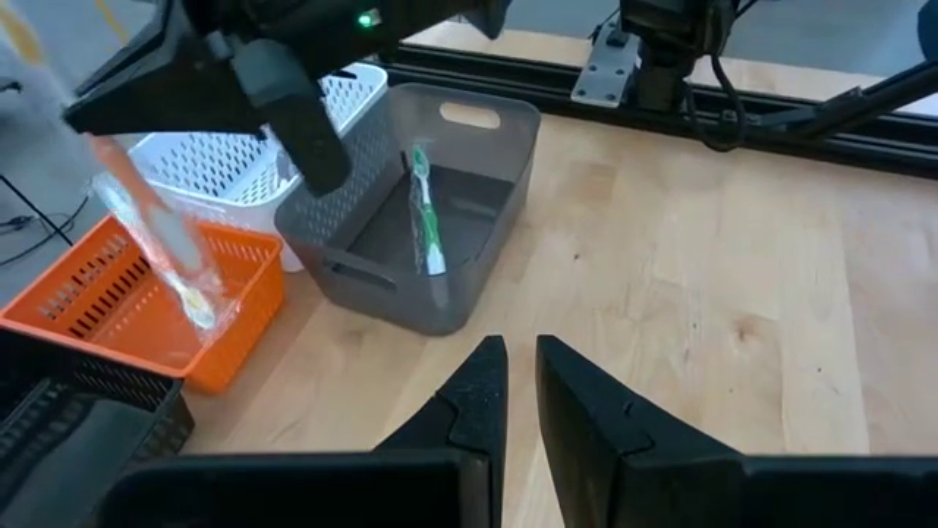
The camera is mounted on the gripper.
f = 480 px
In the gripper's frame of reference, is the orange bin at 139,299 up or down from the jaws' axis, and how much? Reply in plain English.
In the gripper frame, the vertical correction needed to align with the orange bin at 139,299 is 0.095 m down.
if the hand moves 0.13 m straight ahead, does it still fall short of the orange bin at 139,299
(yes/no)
yes
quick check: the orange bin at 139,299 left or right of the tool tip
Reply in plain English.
To grasp the orange bin at 139,299, the jaws have to slide left.
